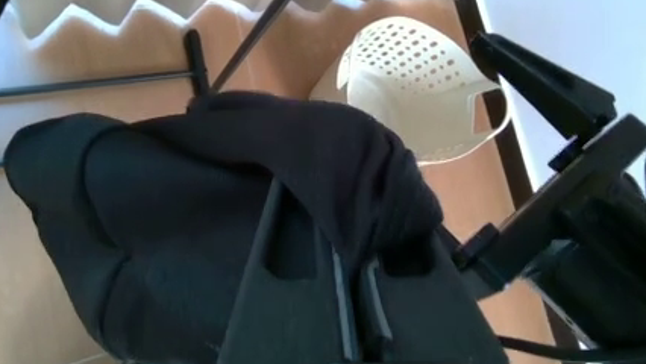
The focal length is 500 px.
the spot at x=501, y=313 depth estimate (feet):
5.2
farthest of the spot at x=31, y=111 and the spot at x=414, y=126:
spot at x=414, y=126
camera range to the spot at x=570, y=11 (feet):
4.6
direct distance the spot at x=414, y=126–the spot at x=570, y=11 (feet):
1.7
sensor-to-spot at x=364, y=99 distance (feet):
4.9
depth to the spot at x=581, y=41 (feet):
4.5
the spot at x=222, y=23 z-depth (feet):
4.5
